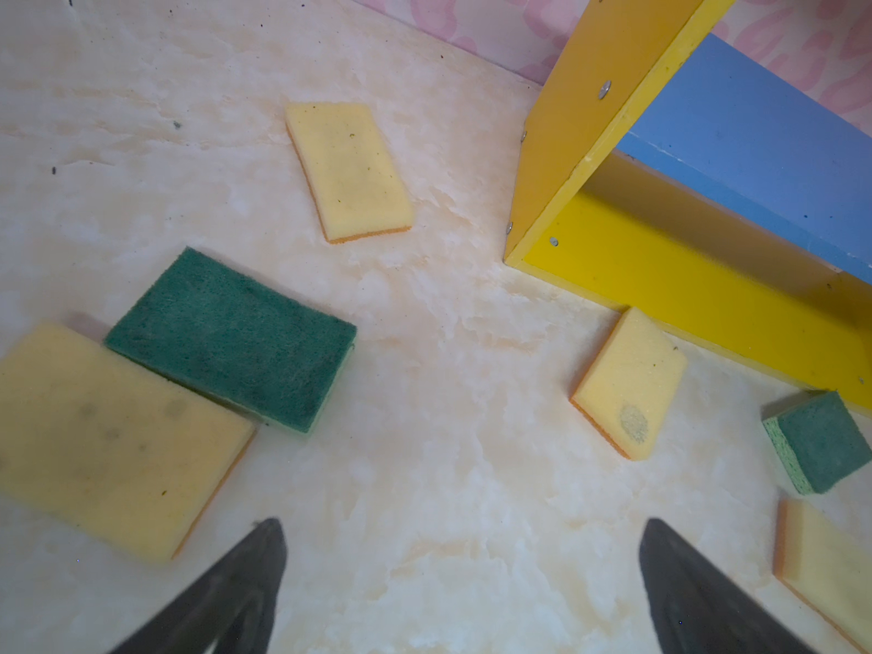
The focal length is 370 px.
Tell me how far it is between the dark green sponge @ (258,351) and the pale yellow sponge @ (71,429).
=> My estimate is 8.6 centimetres.
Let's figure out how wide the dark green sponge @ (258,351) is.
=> 6.9 centimetres wide.
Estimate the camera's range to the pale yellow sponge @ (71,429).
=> That's 17.8 centimetres.
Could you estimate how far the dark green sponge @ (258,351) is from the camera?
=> Approximately 22.0 centimetres.
